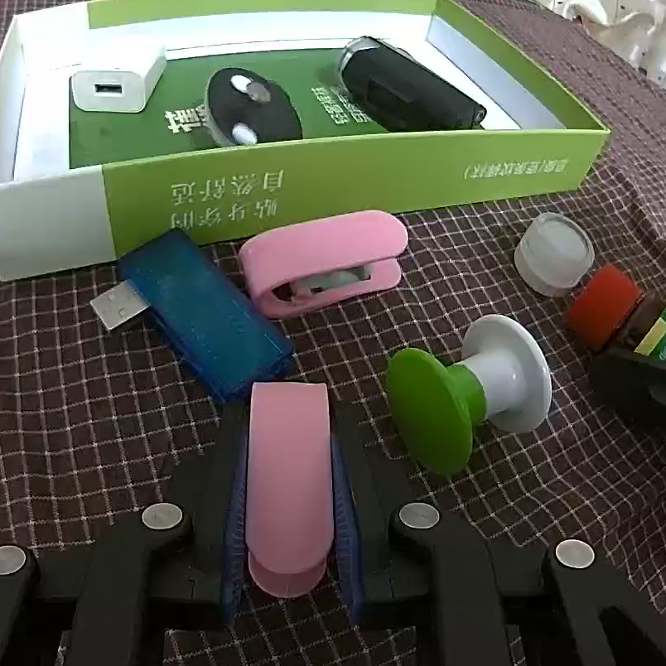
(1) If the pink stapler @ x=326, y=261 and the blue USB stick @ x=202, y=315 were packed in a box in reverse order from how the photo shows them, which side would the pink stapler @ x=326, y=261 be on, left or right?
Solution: Left.
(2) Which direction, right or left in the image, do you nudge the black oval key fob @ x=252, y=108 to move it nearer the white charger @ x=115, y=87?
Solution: Left.
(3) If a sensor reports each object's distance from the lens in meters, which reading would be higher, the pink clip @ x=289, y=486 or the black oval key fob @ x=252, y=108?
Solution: The black oval key fob.
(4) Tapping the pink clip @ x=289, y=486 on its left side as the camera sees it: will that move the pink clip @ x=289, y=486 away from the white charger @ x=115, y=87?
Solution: Yes.
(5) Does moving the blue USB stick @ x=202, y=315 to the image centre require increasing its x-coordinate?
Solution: Yes.
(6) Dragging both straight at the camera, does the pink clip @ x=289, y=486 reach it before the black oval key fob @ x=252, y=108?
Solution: Yes.
